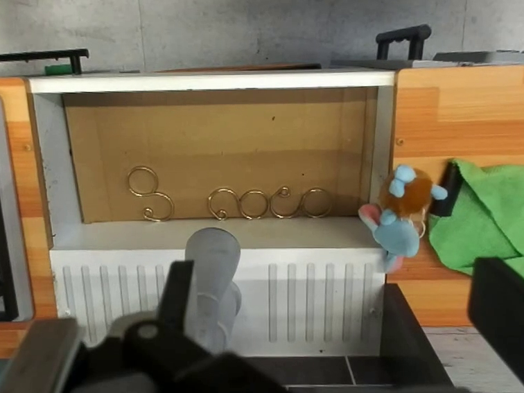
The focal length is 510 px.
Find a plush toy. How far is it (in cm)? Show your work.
Pixel: (408, 191)
Endpoints: (378, 242), (432, 182)
Size in pixels = √((432 - 378)² + (242 - 182)²) = 81 px
Physical size ≈ 6.7 cm
Depth = focal length · physical size / size in pixels = 510 · 6.7 / 81 = 42.2 cm
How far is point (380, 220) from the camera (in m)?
0.43
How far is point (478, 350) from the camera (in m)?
0.45
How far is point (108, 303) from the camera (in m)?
0.48
